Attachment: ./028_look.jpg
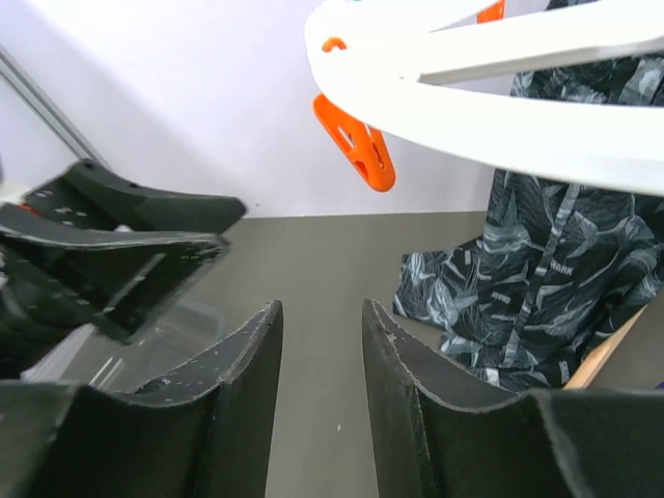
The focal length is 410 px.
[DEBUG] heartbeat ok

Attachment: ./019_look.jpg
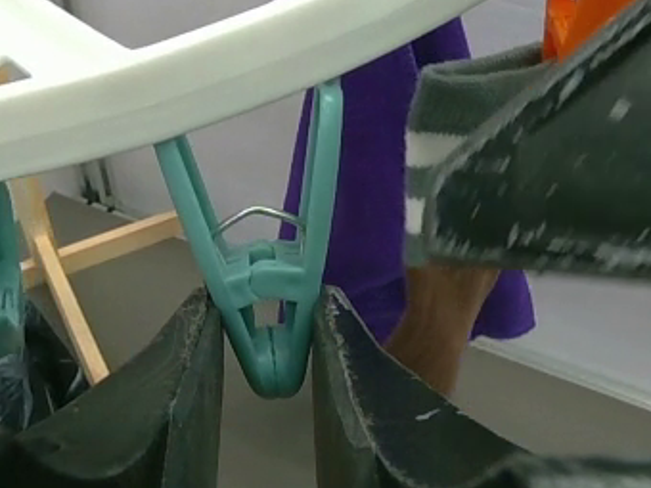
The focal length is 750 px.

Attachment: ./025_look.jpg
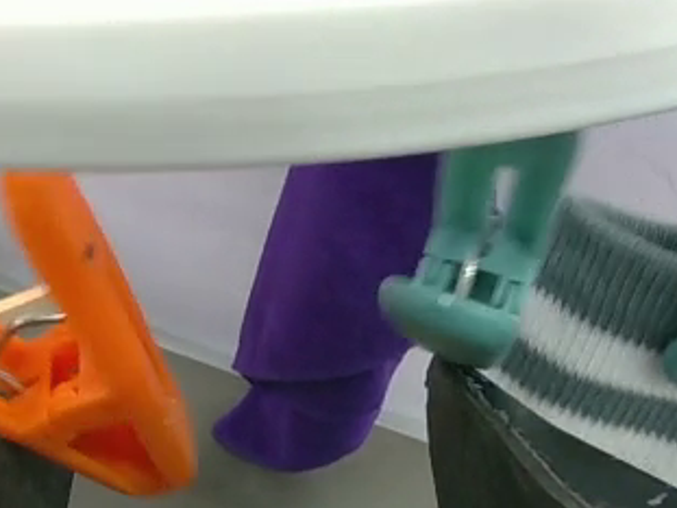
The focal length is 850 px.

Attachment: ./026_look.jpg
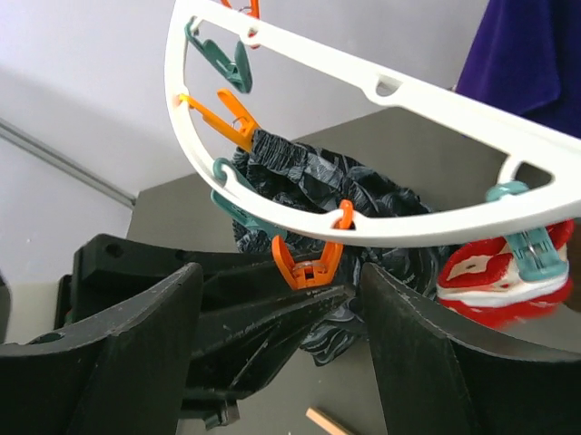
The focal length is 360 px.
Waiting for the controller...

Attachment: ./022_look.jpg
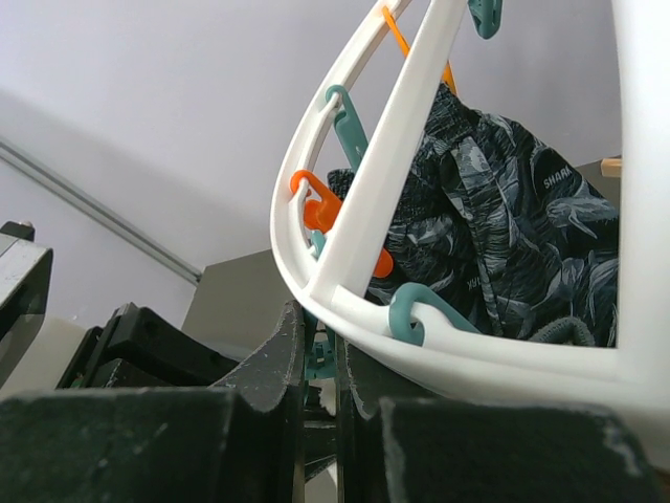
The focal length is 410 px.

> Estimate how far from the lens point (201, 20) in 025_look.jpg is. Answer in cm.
The camera is 6.6 centimetres from point (201, 20) in 025_look.jpg.
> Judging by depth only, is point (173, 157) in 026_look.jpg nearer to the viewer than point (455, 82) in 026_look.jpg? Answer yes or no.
no
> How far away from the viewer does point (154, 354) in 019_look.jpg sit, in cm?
Maybe 10.7 centimetres.
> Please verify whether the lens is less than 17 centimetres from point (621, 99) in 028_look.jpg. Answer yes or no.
no
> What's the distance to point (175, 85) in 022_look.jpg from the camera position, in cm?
Roughly 60.4 centimetres.
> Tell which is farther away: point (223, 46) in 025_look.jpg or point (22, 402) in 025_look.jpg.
My answer is point (22, 402) in 025_look.jpg.
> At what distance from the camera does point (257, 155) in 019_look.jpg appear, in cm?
67.4 centimetres.
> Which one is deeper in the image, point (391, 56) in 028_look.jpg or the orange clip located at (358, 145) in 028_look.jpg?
It's the orange clip located at (358, 145) in 028_look.jpg.
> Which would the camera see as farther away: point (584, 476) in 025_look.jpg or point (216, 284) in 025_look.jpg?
Probably point (216, 284) in 025_look.jpg.
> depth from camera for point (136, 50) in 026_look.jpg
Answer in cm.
63.2 centimetres, roughly.
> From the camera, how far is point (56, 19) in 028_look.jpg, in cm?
Its depth is about 64.2 centimetres.
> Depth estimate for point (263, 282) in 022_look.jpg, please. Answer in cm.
I'd estimate 87.4 centimetres.
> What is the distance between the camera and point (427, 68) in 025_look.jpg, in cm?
7.3 centimetres or so.
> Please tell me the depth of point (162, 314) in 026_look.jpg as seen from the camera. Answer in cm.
I'd estimate 9.8 centimetres.
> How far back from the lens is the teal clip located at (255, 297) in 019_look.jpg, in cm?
Close to 13.0 centimetres.
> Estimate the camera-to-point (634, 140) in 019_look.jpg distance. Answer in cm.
Its depth is about 8.6 centimetres.
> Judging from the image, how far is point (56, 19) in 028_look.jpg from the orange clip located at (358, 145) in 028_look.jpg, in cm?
Somewhere around 71.2 centimetres.
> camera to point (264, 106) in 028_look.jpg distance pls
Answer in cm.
Close to 66.5 centimetres.
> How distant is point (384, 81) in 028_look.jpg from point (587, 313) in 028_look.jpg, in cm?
Straight line: 43.1 centimetres.
